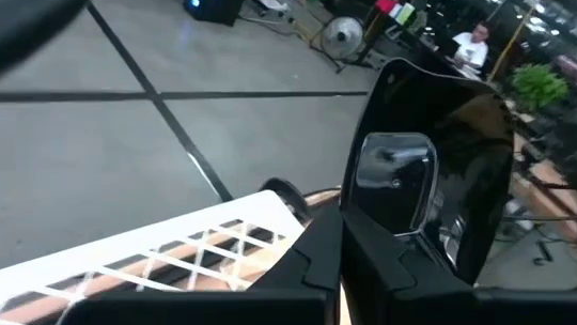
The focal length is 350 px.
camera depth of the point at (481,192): 0.16 m
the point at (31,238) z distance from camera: 1.19 m
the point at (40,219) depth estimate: 1.25 m
